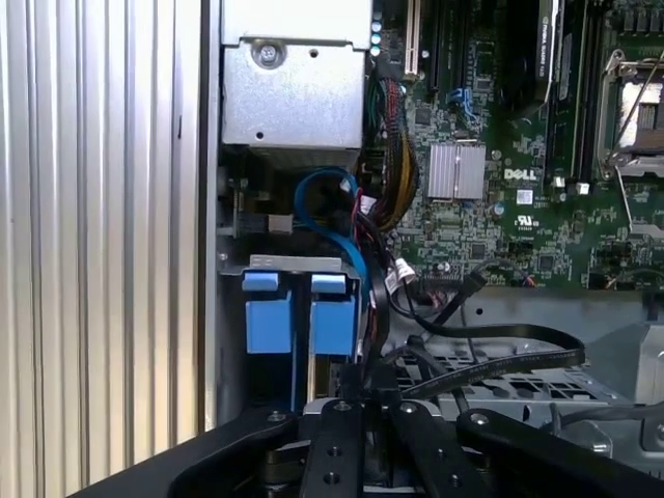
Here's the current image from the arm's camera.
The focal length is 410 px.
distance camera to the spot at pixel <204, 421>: 19.3 cm
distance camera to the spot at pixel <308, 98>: 18.1 cm
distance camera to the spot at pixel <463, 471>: 8.3 cm
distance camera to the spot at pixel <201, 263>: 18.5 cm
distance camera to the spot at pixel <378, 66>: 25.7 cm
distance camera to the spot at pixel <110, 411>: 36.1 cm
